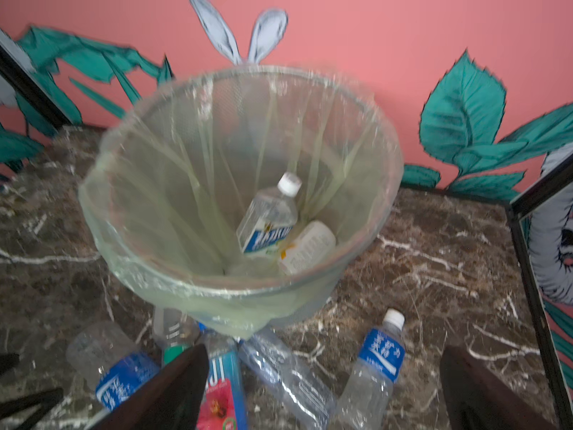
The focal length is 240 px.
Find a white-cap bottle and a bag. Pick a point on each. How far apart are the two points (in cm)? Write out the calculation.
White-cap bottle: pixel (268, 219), depth: about 35.2 cm
Bag: pixel (137, 261), depth: about 16.6 cm
Gap in the image plane: about 5.6 cm
Depth gap = 35.2 - 16.6 = 18.6 cm
Total distance = sqrt(gap in the image plane^2 + depth gap^2) = sqrt(5.6^2 + 18.6^2) = 19.4 cm
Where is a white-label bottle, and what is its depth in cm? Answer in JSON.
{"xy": [306, 245], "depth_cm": 36.5}
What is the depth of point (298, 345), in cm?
40.6
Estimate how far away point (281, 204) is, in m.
0.362
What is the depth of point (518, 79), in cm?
39.8
